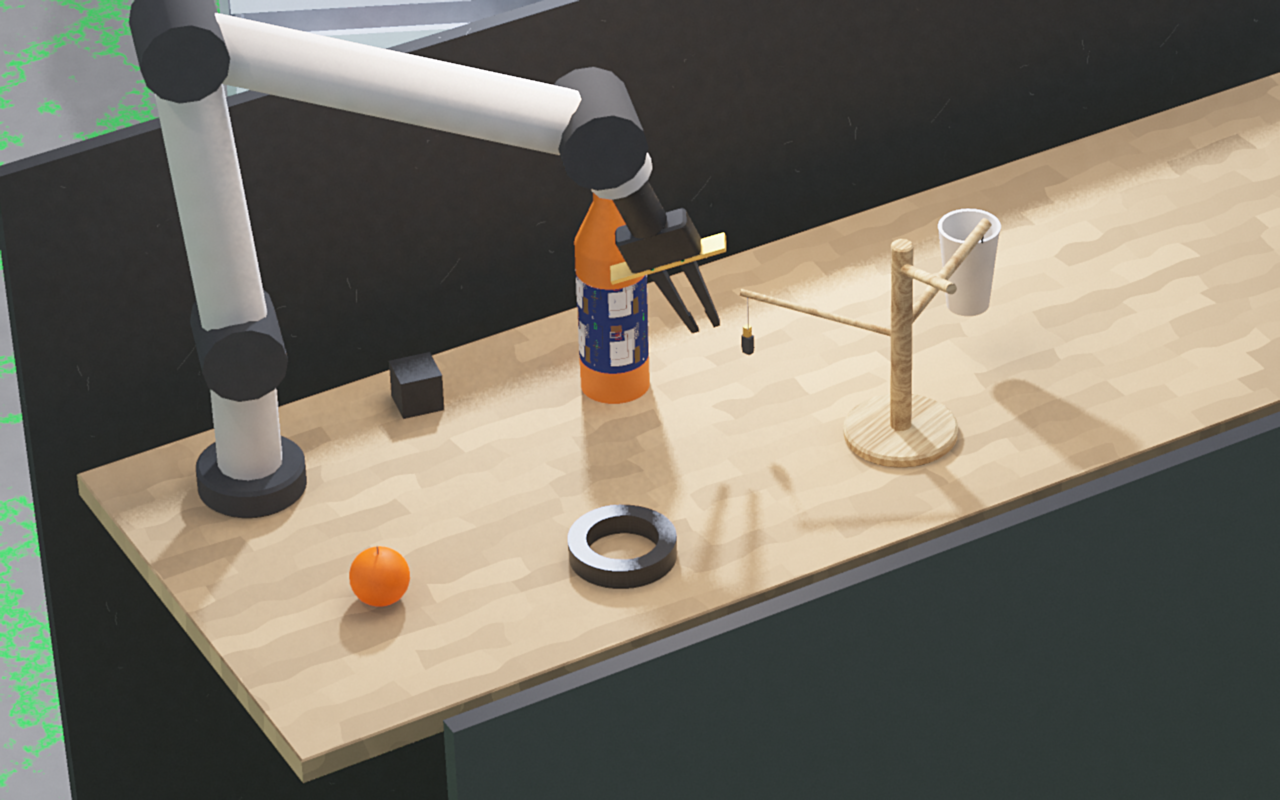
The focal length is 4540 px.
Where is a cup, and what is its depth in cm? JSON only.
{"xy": [974, 265], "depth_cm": 486.1}
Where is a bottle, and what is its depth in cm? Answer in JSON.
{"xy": [609, 313], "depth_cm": 485.2}
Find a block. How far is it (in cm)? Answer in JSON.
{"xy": [416, 385], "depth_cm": 488.9}
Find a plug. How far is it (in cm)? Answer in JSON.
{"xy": [747, 340], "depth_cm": 482.4}
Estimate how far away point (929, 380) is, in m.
4.94
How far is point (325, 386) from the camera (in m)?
5.10
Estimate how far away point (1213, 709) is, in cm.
449.4
